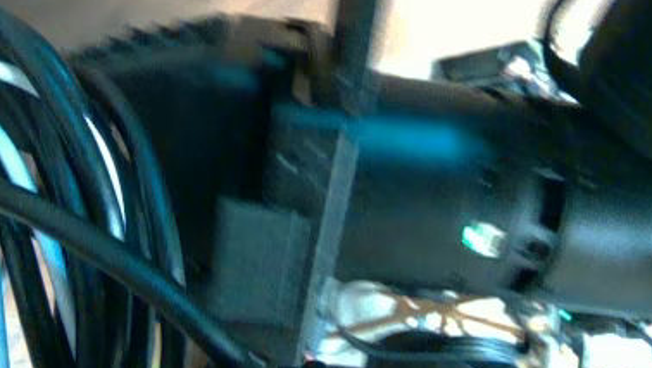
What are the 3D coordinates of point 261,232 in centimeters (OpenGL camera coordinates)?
(-1.2, -0.9, -10.5)

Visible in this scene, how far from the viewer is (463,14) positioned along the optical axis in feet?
2.480

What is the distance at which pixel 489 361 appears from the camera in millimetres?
286

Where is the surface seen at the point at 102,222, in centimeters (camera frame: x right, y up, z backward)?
(-4.1, -0.7, -9.8)

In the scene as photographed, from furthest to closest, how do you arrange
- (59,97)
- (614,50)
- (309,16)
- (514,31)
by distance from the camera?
(514,31)
(309,16)
(614,50)
(59,97)

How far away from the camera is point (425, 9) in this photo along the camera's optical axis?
0.765 m

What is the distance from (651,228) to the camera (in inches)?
5.11

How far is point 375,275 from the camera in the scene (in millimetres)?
133

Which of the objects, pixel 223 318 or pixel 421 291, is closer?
pixel 223 318

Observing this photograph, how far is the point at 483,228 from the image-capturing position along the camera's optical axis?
0.415 feet

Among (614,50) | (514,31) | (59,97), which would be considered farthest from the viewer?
(514,31)

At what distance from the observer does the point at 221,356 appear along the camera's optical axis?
81 mm

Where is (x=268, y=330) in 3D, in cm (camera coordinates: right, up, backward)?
(-1.2, -2.9, -11.0)

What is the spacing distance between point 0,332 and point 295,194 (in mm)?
67

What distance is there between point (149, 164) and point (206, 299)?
2.9 cm

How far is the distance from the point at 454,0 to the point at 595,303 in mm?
671

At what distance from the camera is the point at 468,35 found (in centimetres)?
77.2

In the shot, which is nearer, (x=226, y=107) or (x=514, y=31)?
(x=226, y=107)

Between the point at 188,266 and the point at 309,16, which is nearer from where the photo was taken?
the point at 188,266

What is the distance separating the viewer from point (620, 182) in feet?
0.425

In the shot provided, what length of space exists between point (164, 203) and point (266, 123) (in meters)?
0.025
